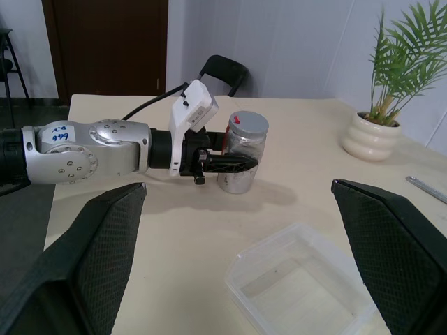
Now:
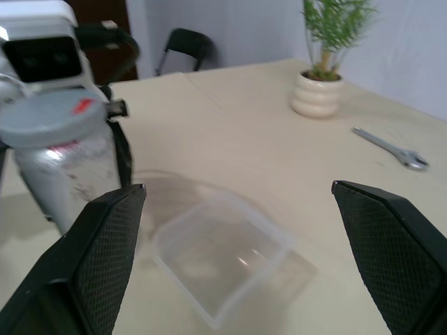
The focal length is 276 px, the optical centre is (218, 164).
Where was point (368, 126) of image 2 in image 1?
[422, 177]
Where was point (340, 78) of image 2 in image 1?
[397, 125]
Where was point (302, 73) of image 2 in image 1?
[359, 114]
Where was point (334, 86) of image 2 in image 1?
[391, 131]
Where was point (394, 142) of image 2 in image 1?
out of view
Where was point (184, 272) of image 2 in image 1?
[253, 305]
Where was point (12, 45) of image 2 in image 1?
moved
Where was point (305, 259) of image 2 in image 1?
hidden
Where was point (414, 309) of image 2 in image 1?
on the gripper
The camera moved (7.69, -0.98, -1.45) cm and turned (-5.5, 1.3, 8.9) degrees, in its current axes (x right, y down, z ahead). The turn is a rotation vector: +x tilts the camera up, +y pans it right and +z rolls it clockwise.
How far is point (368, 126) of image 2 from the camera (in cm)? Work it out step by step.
Same point in image 1: (422, 177)
Lens distortion: too large to triangulate
Estimated depth ≈ 53.4 cm
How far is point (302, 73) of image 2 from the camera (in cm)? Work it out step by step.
Same point in image 1: (359, 114)
Lens distortion: small
Without the rotation = (359, 114) rotated by (5.5, -1.3, -8.9) degrees = (343, 66)
Parallax in x = 343 - 302 = 41 px
Pixels from centre = 343 - 218 = 125 px
Depth = (focal length * move right - pixels from centre * move ahead) / parallax = (276 * 7.69 - 125 * (-1.45)) / 41 = (2122.44 - (-181.25)) / 41 = 2303.69 / 41 = 56.2 cm
